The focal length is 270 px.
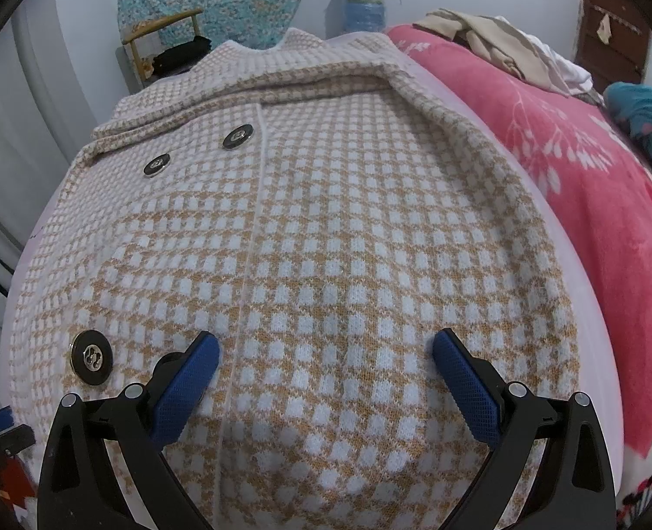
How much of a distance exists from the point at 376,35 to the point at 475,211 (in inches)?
13.42

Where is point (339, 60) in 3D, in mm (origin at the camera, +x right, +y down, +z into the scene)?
(15, -210, 217)

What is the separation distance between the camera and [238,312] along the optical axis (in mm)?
113

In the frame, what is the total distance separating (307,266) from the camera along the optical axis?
126 millimetres

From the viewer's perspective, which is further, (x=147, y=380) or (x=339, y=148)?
(x=339, y=148)

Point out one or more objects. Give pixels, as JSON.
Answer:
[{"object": "dark button", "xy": [91, 357]}]

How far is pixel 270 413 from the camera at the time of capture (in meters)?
0.091

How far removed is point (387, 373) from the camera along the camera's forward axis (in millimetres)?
94

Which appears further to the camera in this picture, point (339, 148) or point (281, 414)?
point (339, 148)

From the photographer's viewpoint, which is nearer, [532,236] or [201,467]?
[201,467]

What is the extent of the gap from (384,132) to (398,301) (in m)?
0.139

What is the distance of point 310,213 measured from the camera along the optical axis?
14.3 cm

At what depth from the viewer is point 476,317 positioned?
0.107 metres

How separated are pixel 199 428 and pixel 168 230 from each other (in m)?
0.109

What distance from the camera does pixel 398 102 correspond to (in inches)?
8.33

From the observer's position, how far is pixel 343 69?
215mm

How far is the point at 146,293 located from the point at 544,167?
11.76 inches

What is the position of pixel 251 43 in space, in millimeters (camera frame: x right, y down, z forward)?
(-448, -1351, 1166)
